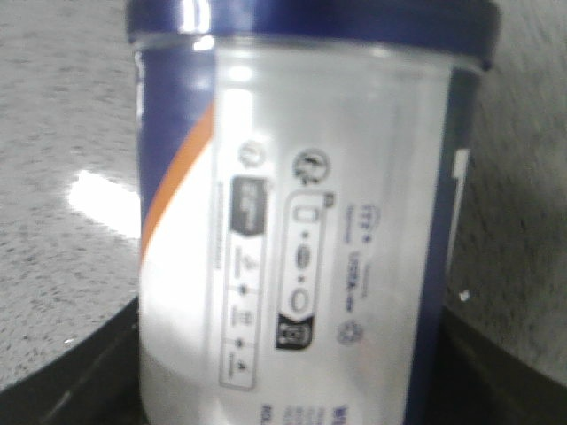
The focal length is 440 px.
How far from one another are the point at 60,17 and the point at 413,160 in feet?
0.64

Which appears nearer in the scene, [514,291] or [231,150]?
[231,150]

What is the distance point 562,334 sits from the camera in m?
0.20

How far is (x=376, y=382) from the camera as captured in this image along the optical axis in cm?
7.0

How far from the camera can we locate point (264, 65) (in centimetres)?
6.3

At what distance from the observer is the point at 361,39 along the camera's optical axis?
0.204 ft

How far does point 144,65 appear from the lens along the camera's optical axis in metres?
0.07

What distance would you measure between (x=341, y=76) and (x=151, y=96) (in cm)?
3.0

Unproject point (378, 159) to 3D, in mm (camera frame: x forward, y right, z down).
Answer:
(68, 15, -7)

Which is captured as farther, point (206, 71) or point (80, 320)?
point (80, 320)

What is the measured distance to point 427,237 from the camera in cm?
7.6

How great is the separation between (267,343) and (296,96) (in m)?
0.04

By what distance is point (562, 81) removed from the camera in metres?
0.19

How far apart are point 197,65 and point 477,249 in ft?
0.56

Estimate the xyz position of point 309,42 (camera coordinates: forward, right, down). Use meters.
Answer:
(0.062, 0.004, -0.023)

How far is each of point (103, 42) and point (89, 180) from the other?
63mm

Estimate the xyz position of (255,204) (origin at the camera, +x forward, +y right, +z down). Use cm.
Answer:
(6.7, -0.4, 0.0)

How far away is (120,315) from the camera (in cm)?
8.4

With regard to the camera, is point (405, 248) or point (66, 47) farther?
point (66, 47)

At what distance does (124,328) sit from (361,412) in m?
0.04

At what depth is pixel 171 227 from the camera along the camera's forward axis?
0.07m
